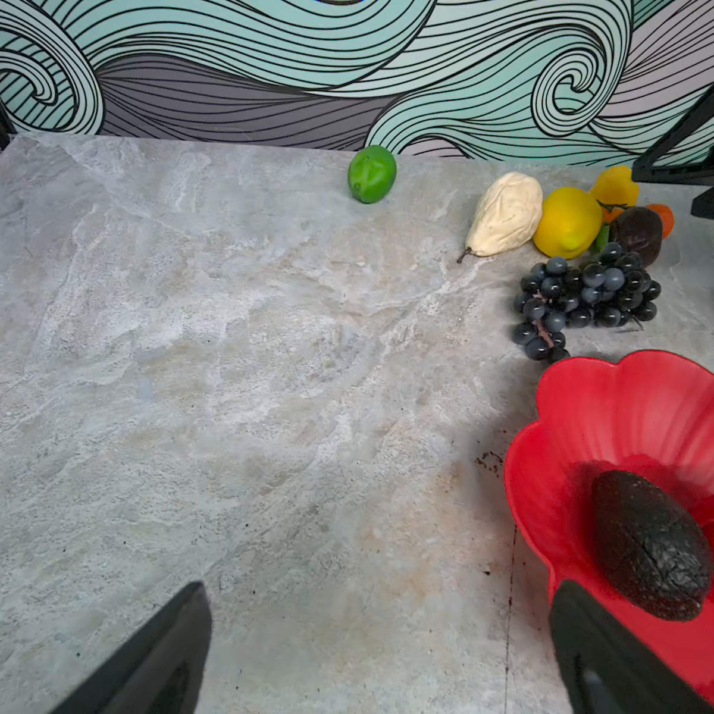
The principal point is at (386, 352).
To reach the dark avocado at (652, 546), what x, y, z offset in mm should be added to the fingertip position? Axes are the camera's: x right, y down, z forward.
(151, 45, 127)
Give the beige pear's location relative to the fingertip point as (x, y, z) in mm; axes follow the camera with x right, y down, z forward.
(134, -201, 322)
